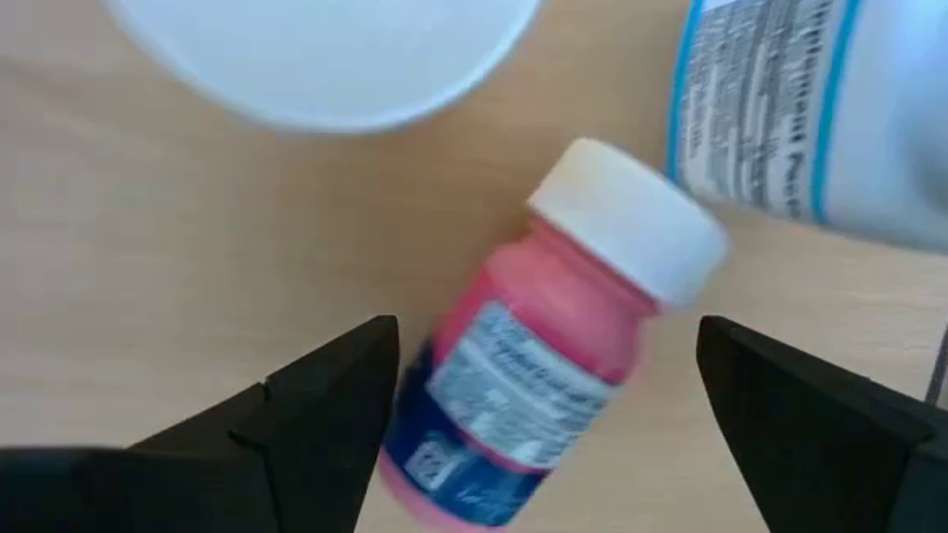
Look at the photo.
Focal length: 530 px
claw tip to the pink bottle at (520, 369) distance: 1.7 centimetres
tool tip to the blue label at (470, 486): 3.4 centimetres
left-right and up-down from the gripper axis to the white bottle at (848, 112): 4.0 centimetres right / 4.7 centimetres up
